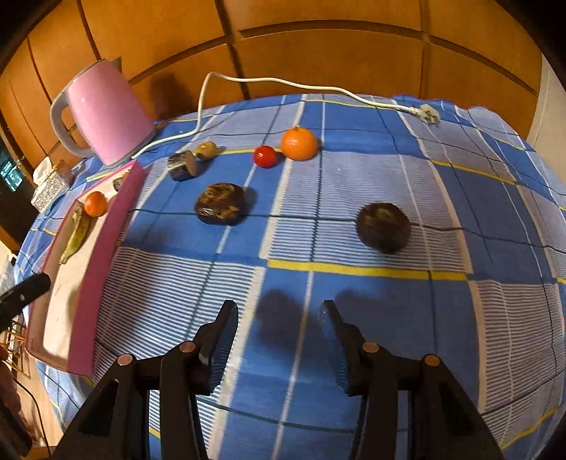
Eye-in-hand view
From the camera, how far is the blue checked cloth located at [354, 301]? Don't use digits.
Fourteen centimetres
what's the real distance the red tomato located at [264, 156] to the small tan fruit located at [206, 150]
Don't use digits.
Nine centimetres
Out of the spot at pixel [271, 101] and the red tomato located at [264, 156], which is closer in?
The red tomato located at [264, 156]
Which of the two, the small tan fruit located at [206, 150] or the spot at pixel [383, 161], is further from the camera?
The small tan fruit located at [206, 150]
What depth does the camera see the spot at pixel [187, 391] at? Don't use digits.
Five centimetres
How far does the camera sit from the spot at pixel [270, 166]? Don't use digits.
Twenty-three centimetres
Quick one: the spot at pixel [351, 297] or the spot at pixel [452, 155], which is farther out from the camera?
The spot at pixel [452, 155]
